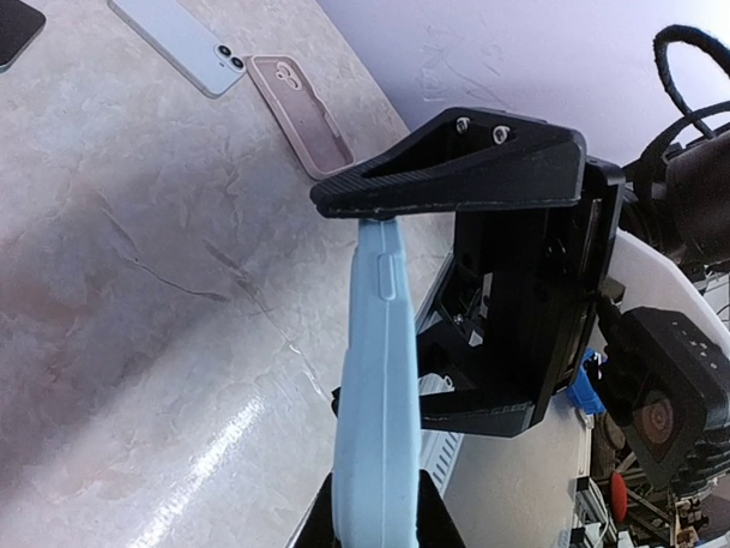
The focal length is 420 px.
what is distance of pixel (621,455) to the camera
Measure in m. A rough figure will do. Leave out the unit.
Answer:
2.90
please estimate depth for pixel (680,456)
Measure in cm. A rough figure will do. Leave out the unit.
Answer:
8
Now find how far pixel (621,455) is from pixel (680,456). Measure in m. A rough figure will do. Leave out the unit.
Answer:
3.81
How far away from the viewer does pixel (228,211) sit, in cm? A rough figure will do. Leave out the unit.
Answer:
31
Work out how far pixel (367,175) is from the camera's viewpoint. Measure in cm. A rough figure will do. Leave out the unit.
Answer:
12
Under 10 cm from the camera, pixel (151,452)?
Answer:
No.
